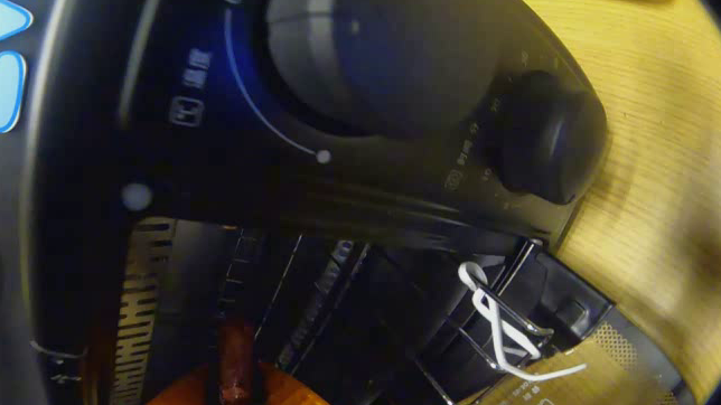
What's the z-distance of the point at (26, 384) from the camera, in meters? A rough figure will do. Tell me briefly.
The point at (26, 384) lies at roughly 0.32 meters from the camera.
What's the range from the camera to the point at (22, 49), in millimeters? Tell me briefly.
The point at (22, 49) has a depth from the camera of 222 millimeters.
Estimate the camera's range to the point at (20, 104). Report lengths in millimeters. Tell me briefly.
Looking through the camera, the point at (20, 104) is about 245 millimeters away.
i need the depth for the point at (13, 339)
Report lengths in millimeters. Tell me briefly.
The point at (13, 339) has a depth from the camera of 296 millimeters.
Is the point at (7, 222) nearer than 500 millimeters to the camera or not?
Yes
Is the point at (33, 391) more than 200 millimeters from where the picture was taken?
Yes
